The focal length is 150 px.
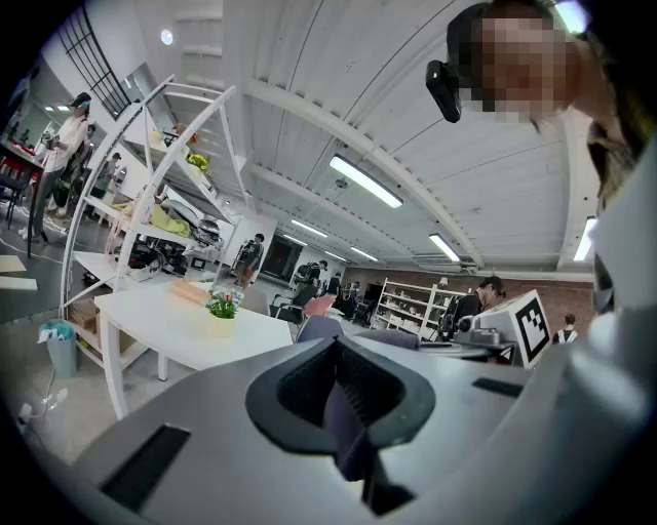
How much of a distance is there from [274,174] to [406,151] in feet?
8.65

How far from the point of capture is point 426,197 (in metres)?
2.01

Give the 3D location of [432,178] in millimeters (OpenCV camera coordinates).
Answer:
(1417, -1171, 1789)

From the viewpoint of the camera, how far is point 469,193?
5.458 feet

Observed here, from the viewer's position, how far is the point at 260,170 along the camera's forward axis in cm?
288.7

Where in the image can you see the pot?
(220, 324)

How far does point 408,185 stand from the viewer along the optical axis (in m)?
1.87

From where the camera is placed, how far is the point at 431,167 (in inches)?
64.08

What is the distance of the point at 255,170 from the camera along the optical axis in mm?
2850

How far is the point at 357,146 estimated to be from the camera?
5.142ft

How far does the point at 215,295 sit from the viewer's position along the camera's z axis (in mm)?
501

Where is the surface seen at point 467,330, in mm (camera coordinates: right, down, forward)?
(164, 82, 142)
